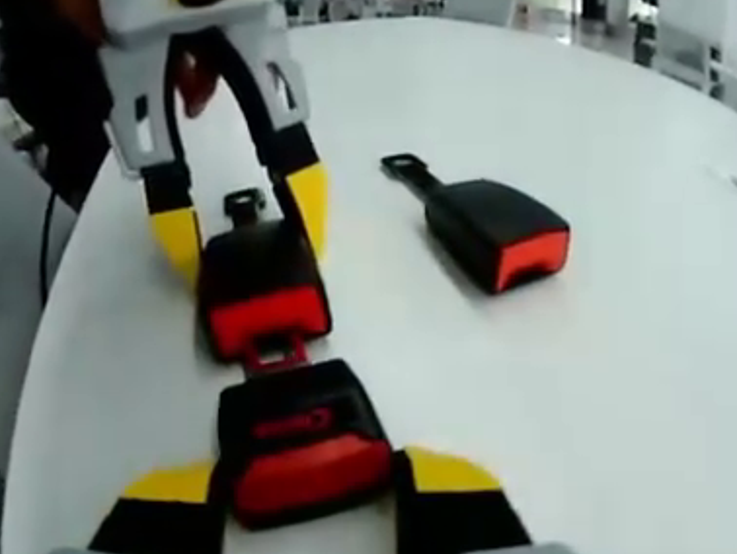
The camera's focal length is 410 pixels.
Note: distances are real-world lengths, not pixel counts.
Q: I'd like to know the distance between pixel (102, 205) and pixel (556, 155).
A: About 38.3 cm.
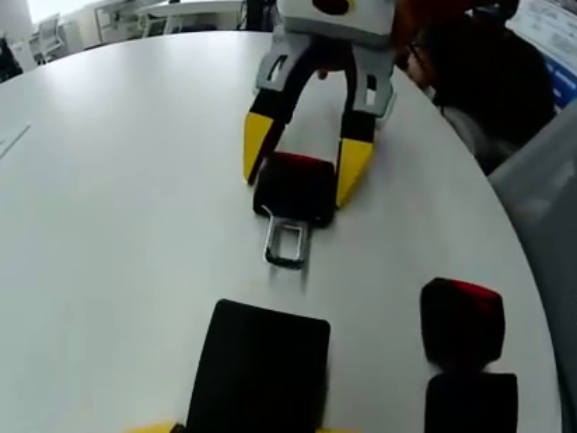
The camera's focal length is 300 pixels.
Q: I'd like to know the distance between pixel (63, 311) and pixel (45, 135).
A: About 23.7 cm.
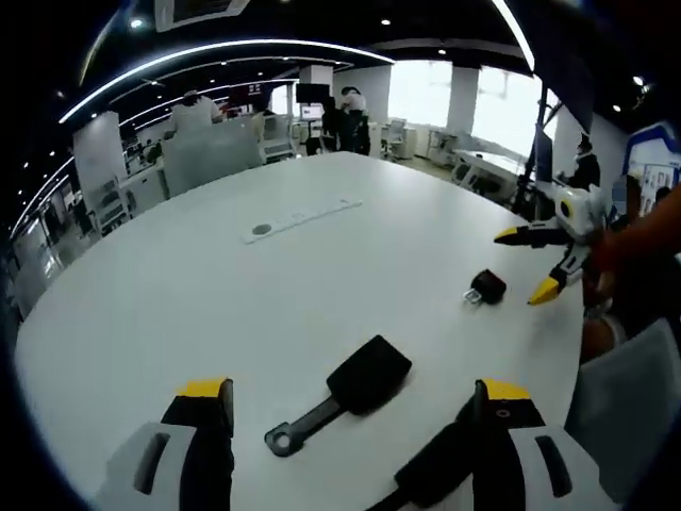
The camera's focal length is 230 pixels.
Q: I'd like to know the distance between pixel (407, 117) and pixel (372, 346).
A: About 540.4 cm.
